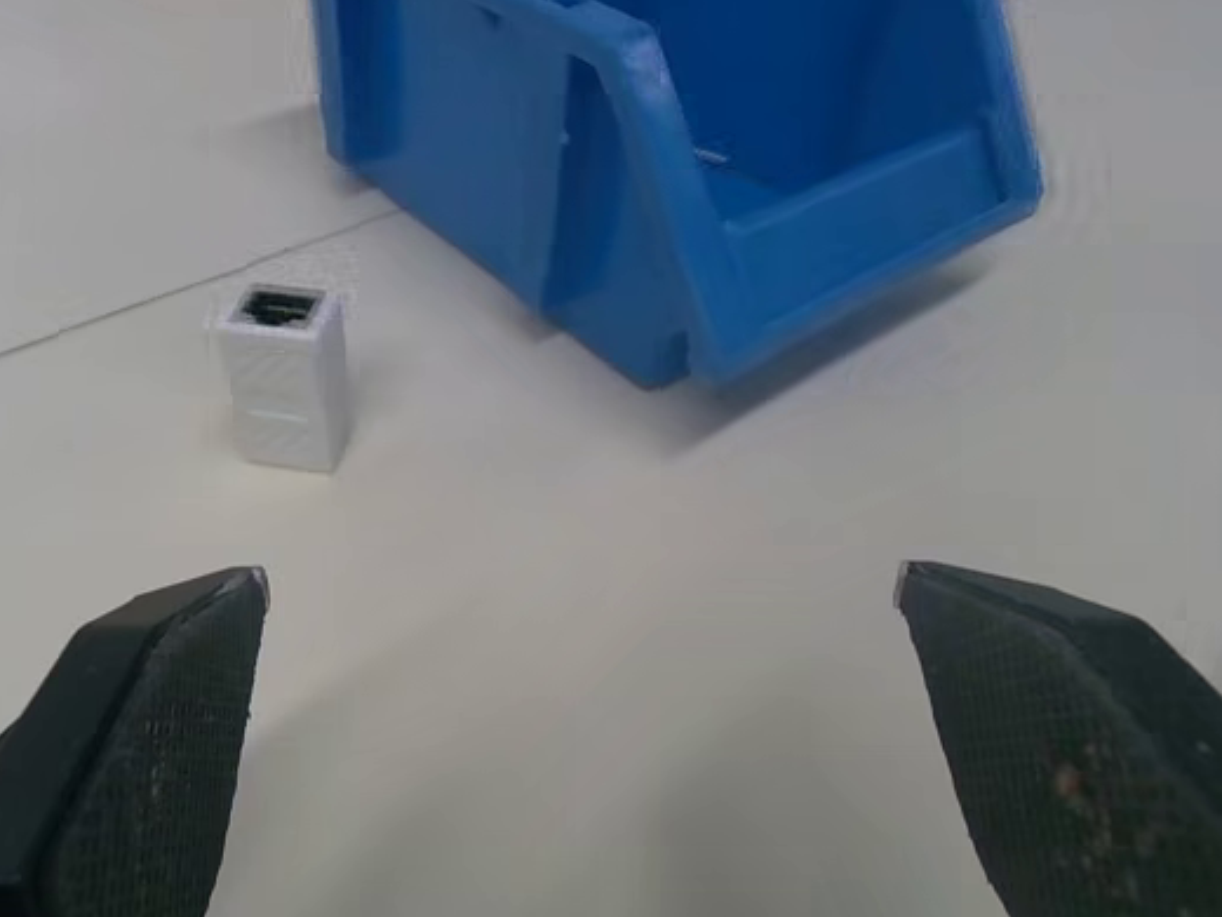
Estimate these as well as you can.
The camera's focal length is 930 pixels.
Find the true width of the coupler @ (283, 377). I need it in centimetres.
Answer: Approx. 2.3 cm.
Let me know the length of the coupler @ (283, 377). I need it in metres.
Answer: Approx. 0.038 m.
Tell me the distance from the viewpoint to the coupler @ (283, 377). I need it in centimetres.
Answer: Approx. 17.7 cm.
